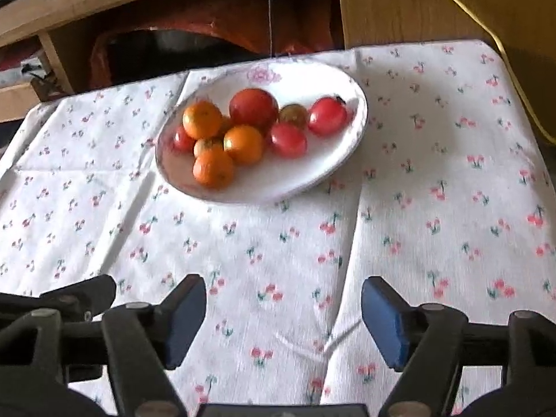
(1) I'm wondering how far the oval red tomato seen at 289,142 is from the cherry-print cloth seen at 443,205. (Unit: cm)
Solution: 12.8 centimetres
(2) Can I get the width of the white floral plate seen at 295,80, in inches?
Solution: 7.0 inches
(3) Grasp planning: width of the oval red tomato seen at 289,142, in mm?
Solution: 29 millimetres
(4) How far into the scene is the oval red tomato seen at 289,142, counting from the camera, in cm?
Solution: 33.9 centimetres
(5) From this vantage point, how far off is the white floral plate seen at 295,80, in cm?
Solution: 39.8 centimetres
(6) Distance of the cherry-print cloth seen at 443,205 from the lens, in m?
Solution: 0.294 metres
